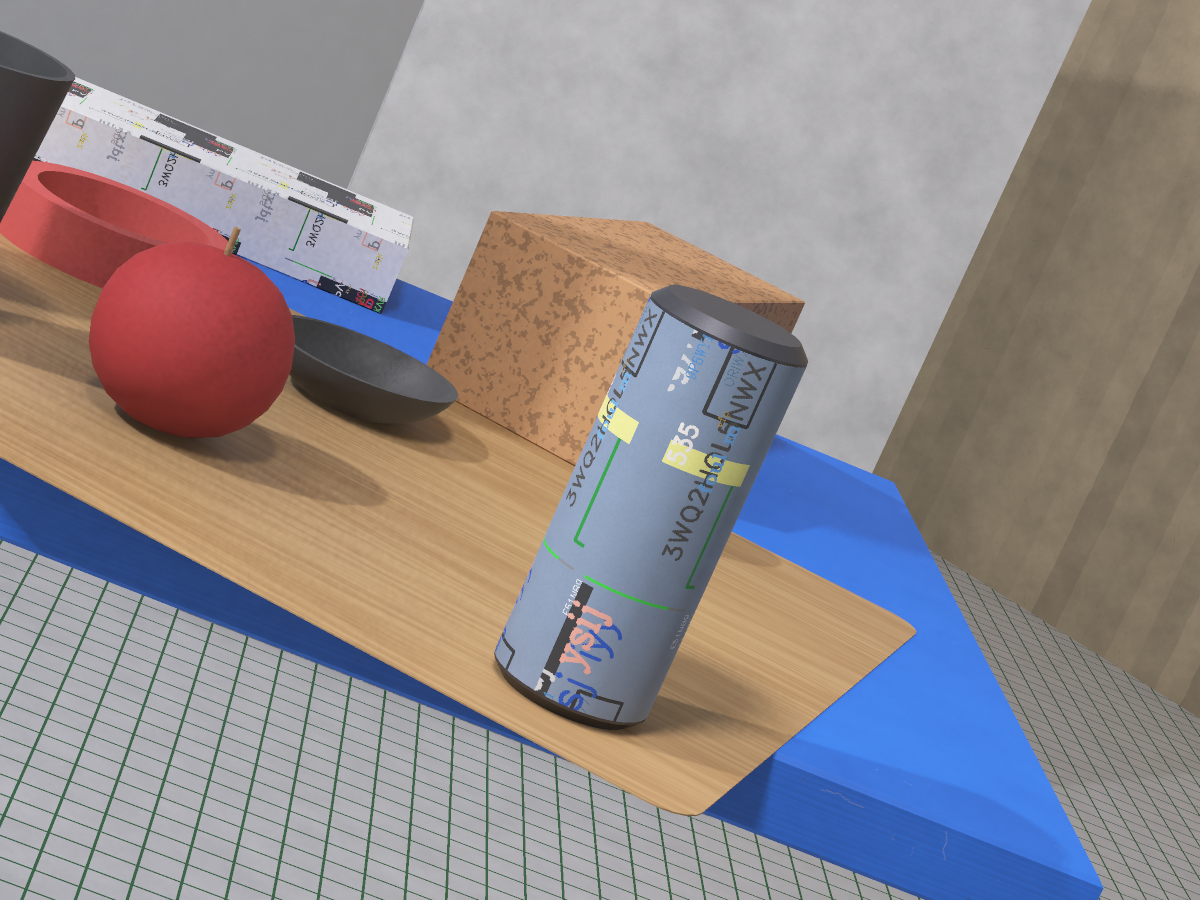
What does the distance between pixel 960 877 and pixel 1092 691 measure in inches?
141.79

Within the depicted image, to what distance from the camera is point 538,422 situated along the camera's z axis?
3.957ft

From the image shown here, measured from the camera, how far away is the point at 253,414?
988 mm

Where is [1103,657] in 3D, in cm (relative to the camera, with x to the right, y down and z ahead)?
(84.0, 34.6, 474.3)

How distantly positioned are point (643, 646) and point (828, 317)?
2.18 meters

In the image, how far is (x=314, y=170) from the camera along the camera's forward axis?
468.2 centimetres

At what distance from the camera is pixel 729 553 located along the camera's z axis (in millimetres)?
1171

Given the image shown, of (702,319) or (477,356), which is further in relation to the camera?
(477,356)

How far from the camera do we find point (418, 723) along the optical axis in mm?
3077

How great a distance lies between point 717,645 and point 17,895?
140.3 cm

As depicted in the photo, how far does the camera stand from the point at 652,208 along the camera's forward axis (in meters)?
3.00

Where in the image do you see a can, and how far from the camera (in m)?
(649,507), 0.866 m

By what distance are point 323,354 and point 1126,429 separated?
372.5cm

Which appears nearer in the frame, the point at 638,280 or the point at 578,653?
the point at 578,653

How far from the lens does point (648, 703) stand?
35.26 inches

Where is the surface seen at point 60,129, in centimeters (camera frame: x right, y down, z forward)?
(-24.7, -14.6, 130.0)

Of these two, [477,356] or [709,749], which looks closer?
[709,749]

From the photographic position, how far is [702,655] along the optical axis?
1014 mm
